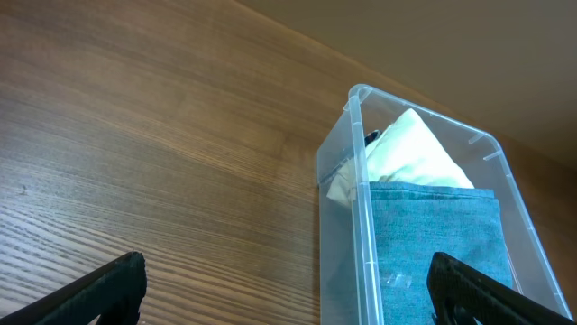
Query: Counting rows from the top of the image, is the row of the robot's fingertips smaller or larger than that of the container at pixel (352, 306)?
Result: smaller
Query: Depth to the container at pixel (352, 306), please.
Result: 29.5 cm
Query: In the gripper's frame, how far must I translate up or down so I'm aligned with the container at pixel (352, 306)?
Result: down 18.8 cm
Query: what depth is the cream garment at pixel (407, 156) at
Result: 35.1 cm
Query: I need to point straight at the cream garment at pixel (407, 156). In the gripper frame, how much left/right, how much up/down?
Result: right 14.2 cm, down 7.5 cm
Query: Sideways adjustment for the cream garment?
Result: right 14.2 cm
